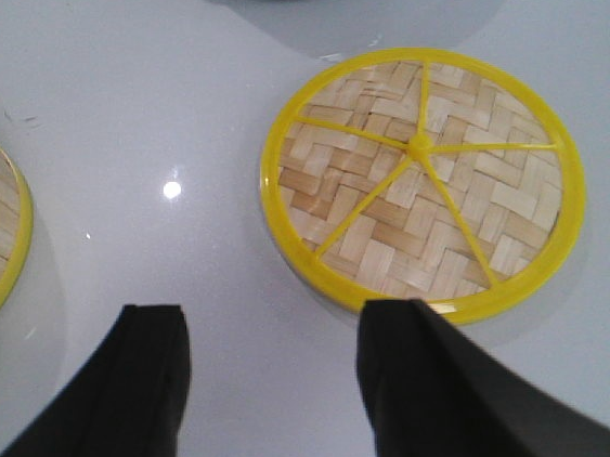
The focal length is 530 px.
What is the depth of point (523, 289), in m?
0.336
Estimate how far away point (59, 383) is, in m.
0.363
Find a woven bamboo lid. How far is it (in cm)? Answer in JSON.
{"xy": [420, 177], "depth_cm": 35.8}
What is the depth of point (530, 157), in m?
0.368
